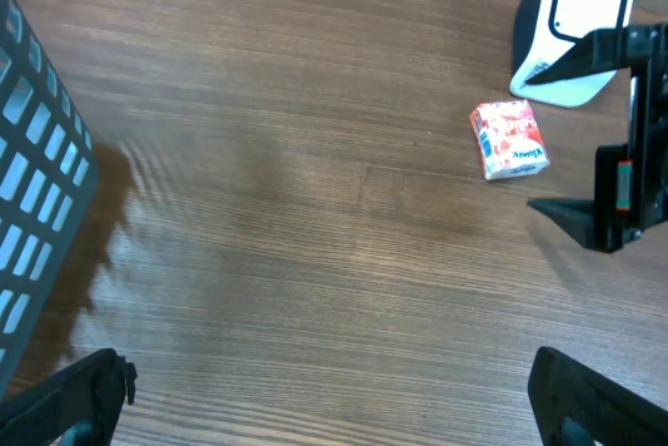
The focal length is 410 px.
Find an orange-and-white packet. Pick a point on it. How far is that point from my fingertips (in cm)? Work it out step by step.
Where the fingertips would meet: at (324, 370), depth ≈ 9.5 cm
Orange-and-white packet: at (504, 123), depth ≈ 38.1 cm
Ahead = object depth - fingertip depth = 38.1 - 9.5 = 28.6 cm
Right of the fingertips ≈ 16.7 cm
Down from the fingertips ≈ -13.1 cm
Straight-line distance = sqrt(ahead^2 + right^2 + down^2) = sqrt(28.6^2 + 16.7^2 + (-13.1)^2) = 35.6 cm
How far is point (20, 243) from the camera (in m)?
0.245
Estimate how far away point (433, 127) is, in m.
0.408
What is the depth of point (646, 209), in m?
0.245
